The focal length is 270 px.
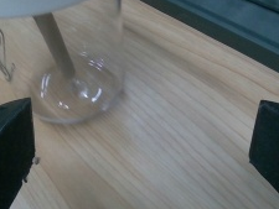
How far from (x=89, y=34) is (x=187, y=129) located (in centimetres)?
8.2

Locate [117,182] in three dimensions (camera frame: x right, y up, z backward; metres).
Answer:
(-0.012, -0.041, -0.142)

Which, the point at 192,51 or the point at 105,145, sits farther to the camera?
the point at 192,51

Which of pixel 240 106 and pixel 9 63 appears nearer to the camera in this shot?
pixel 9 63

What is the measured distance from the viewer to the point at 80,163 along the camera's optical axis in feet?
0.49

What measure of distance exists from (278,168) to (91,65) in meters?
0.09

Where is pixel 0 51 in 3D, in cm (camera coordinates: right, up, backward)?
(-6.1, 2.4, -11.4)

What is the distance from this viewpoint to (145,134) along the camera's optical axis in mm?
160

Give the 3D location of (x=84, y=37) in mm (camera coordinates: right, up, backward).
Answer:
(-24, 29, -116)

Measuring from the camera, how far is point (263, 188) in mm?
141

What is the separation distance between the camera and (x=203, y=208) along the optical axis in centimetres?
13.5

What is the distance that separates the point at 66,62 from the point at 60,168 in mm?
61

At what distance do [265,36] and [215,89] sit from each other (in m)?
0.06

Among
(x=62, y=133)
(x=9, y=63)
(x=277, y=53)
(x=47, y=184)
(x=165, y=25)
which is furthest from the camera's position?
(x=165, y=25)

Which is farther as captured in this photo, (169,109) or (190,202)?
(169,109)

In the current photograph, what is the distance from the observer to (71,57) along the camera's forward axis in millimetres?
121

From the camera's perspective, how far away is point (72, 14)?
10.2 cm

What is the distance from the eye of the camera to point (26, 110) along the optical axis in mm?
83

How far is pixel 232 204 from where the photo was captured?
0.14m

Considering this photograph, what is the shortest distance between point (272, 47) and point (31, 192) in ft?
0.58

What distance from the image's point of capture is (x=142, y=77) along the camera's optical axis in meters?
0.19

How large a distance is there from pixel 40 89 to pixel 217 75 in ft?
0.39

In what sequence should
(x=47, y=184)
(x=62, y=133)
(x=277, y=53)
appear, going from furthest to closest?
(x=277, y=53), (x=62, y=133), (x=47, y=184)
